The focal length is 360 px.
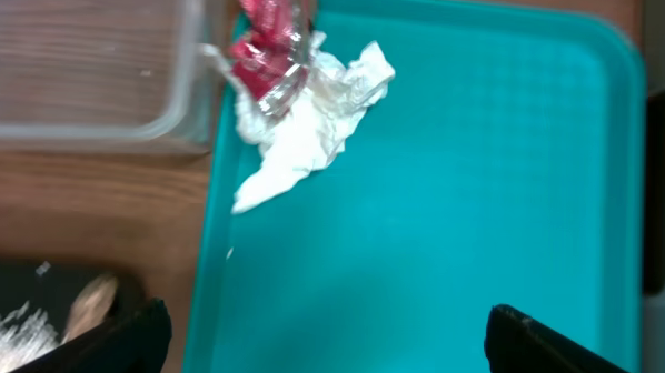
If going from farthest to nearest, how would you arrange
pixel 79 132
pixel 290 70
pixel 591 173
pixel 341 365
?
pixel 591 173, pixel 341 365, pixel 290 70, pixel 79 132

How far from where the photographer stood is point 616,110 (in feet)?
0.90

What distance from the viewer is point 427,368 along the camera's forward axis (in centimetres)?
25.0

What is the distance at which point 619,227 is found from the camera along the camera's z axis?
26.3cm

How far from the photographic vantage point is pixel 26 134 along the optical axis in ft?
0.56

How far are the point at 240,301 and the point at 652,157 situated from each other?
315 mm

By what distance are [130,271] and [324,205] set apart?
0.15 meters

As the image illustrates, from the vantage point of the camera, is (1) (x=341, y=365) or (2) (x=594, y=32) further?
(2) (x=594, y=32)

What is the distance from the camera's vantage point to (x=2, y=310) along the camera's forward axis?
0.25m

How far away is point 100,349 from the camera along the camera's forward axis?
66mm

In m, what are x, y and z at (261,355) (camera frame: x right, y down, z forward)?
(-0.049, 0.118, 0.249)

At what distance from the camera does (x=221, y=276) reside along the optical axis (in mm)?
254

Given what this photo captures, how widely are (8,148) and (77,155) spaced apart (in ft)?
0.17

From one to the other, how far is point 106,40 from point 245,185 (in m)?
0.16

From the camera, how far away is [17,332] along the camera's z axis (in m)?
0.25

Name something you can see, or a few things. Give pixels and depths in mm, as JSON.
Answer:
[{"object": "red-and-silver wrapper", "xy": [264, 50], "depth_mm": 229}, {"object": "crumpled white napkin", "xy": [307, 123], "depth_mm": 242}]

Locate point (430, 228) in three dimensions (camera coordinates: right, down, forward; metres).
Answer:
(0.071, 0.030, 0.263)

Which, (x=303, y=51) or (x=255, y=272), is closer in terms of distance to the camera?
(x=303, y=51)
